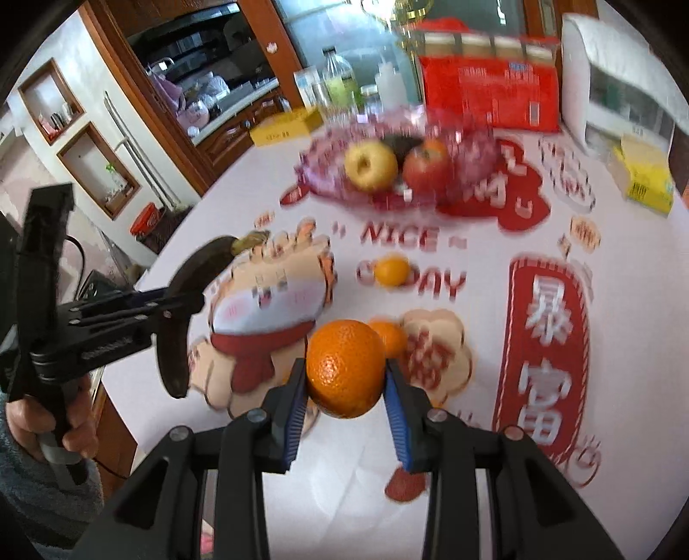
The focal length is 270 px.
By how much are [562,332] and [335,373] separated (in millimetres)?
222

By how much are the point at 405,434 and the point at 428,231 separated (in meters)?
0.257

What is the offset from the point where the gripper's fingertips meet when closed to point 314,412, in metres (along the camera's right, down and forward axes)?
(-0.029, 0.068, 0.091)

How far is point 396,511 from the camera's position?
0.511ft

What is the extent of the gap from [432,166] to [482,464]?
0.285m

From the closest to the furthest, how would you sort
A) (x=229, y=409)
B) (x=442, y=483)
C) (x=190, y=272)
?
(x=442, y=483)
(x=190, y=272)
(x=229, y=409)

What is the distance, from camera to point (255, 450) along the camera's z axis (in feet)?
0.212

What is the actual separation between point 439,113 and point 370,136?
123 mm

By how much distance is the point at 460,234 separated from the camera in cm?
27.3

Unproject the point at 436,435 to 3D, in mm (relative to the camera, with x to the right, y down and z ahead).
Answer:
(28, 43, 70)

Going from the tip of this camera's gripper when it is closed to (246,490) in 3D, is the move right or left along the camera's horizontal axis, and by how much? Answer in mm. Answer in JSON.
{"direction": "left", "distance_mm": 25}

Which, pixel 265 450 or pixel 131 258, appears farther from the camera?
pixel 131 258

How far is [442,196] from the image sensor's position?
21.8 cm

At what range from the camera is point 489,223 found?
26.9cm

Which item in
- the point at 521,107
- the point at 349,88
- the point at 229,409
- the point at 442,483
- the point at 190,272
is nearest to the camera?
the point at 442,483

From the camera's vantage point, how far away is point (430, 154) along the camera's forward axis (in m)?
0.265

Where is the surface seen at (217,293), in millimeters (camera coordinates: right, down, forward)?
(-180, -5, 340)

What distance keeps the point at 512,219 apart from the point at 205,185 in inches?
53.56

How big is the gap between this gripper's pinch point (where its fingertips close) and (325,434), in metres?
0.116

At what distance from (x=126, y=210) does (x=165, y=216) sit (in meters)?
0.317

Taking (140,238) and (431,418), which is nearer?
(431,418)

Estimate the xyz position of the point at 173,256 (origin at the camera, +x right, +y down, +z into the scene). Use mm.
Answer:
(-347, -82, 445)

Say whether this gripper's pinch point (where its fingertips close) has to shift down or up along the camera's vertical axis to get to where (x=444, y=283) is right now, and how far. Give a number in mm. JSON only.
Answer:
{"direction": "up", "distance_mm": 50}

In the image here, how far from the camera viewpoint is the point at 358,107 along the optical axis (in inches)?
20.24

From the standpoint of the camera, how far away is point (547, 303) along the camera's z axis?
202 mm

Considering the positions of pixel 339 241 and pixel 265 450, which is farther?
pixel 339 241

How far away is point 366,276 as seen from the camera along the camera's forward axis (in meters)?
0.281
